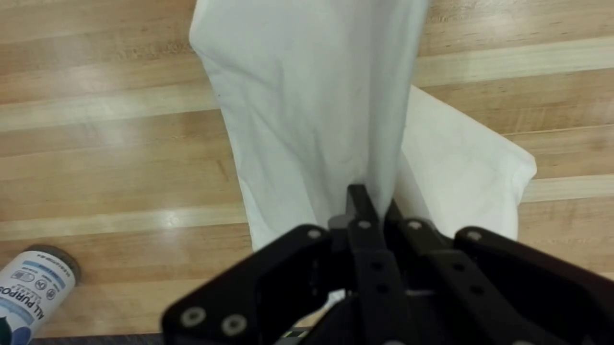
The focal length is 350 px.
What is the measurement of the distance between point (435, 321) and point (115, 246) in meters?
0.424

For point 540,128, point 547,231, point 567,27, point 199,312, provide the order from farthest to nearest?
point 547,231 → point 540,128 → point 567,27 → point 199,312

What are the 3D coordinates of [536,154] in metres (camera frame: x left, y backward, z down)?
(-0.223, -0.343, -0.019)

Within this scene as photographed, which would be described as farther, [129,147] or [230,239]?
[230,239]

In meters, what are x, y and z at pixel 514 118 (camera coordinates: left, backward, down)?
(-0.192, -0.326, -0.051)

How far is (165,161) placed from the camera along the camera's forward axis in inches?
14.18

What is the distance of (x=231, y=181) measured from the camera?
36.9cm

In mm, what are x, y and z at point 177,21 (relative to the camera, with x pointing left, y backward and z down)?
(109, -295, -128)

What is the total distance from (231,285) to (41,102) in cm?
34.7

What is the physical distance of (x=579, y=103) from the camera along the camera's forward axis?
0.317 meters

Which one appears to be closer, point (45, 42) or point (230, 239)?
point (45, 42)

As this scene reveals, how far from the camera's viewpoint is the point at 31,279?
0.379m

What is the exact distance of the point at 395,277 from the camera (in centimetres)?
9.2

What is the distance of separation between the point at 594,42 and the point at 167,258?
0.477m

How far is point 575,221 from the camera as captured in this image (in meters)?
0.378

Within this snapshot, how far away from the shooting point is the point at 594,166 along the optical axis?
1.137ft

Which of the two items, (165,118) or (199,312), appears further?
(165,118)

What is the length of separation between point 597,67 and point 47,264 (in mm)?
583

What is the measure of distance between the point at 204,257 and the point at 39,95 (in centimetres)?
23.5

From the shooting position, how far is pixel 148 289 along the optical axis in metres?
0.451

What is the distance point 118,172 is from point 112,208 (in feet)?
0.163

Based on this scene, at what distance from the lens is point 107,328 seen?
1.602ft

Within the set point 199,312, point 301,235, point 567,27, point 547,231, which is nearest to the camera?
point 199,312
